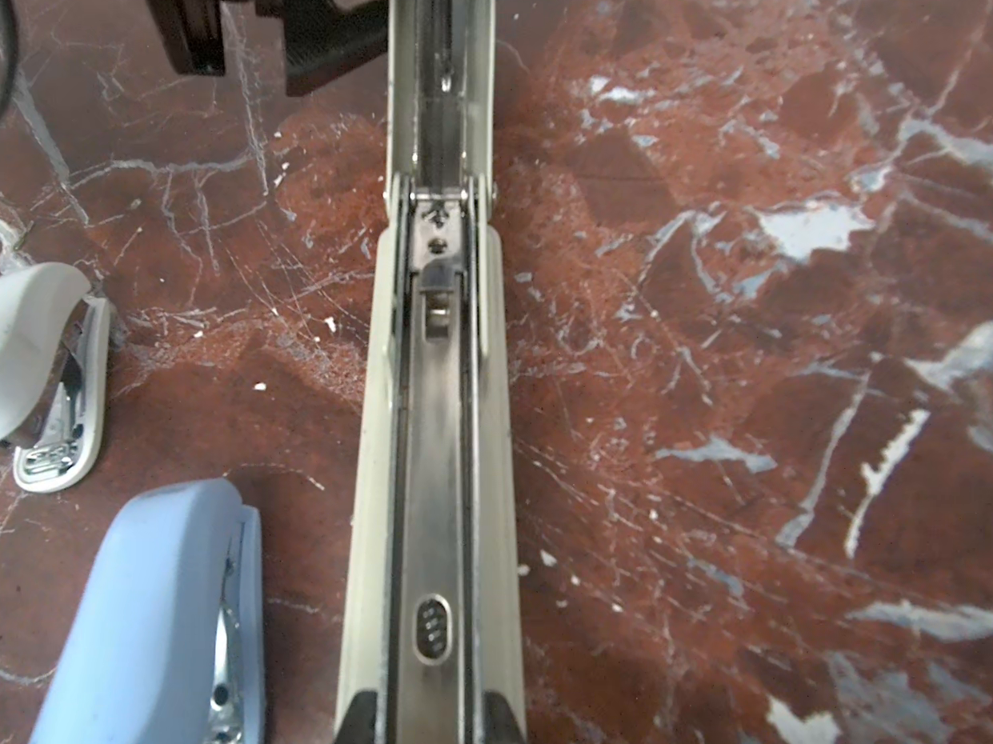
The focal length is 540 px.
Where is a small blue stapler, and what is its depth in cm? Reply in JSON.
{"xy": [147, 654], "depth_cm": 9.6}
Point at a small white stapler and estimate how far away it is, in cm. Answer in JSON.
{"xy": [6, 373], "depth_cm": 13.8}
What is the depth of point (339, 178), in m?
0.174
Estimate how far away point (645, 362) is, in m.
0.125
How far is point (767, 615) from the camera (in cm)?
10.1
